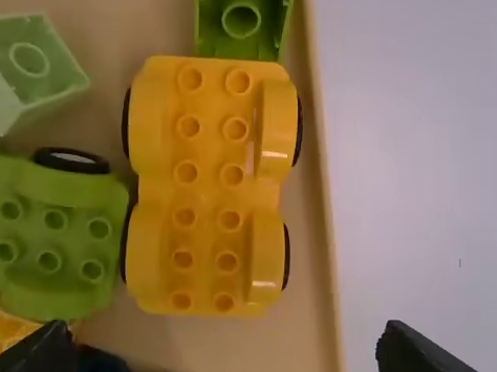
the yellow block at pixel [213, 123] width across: 5.0 centimeters
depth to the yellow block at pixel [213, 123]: 14.3 centimeters
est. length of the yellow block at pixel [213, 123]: 9.2 centimeters
